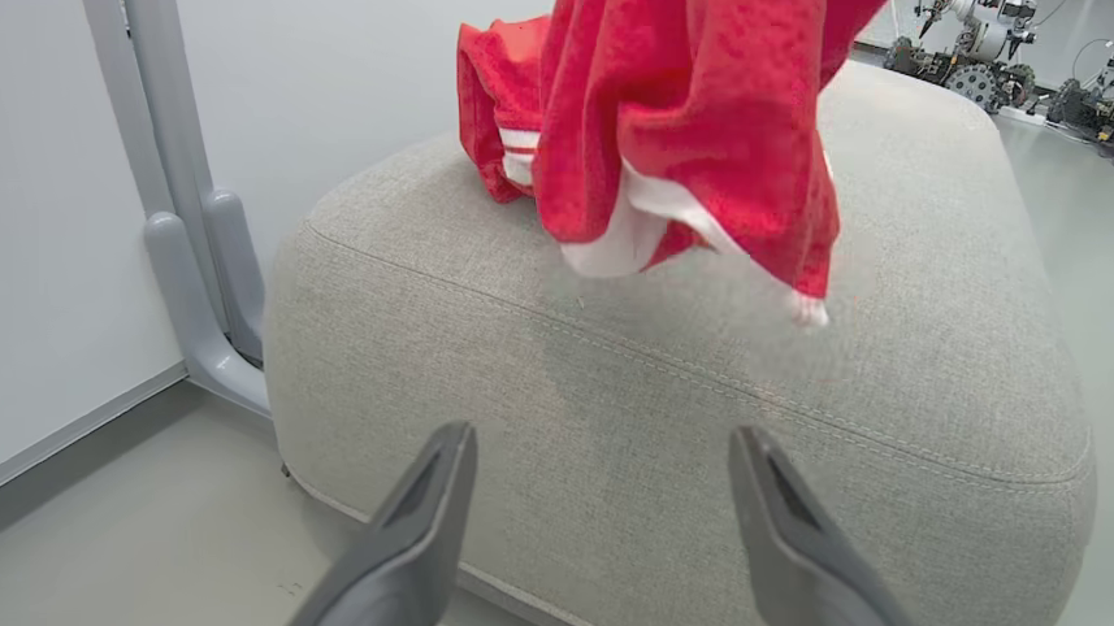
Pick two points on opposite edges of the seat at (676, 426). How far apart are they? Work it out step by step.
Physical size ≈ 53.9 cm
Opposite edges: (309, 492), (1072, 356)
Size in pixels = √((1072 − 309)² + (492 − 356)²) = 775 px
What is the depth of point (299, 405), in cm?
45.3
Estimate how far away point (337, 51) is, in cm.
69.9
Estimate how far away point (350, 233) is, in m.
0.410
